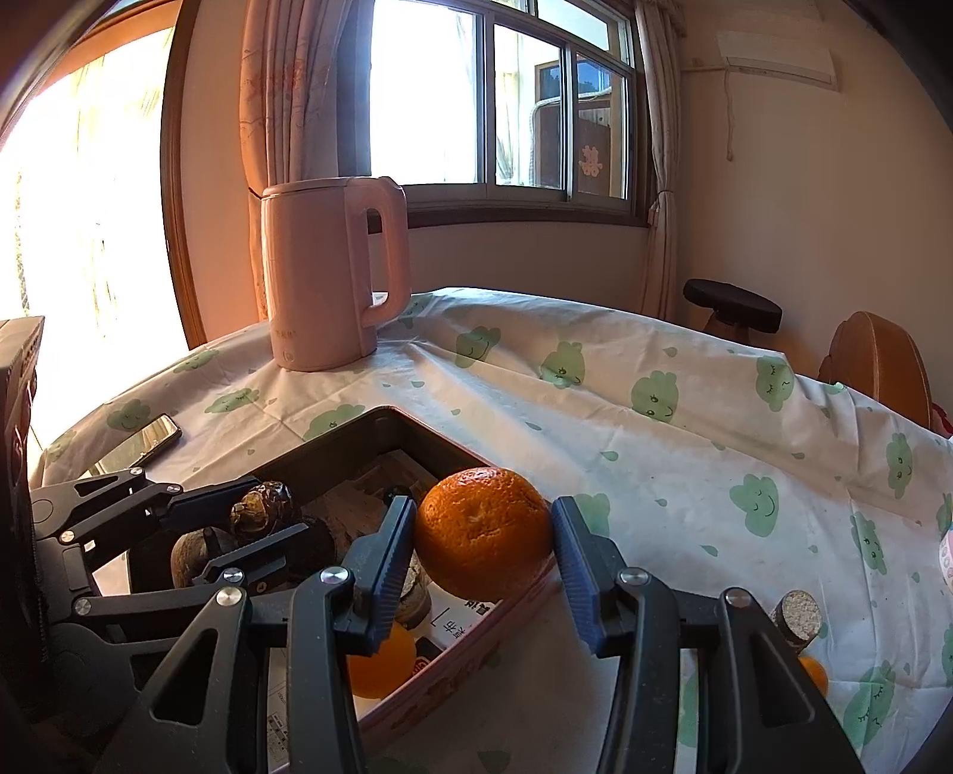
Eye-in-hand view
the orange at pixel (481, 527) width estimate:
0.042 m
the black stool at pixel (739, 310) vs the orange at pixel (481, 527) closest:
The orange
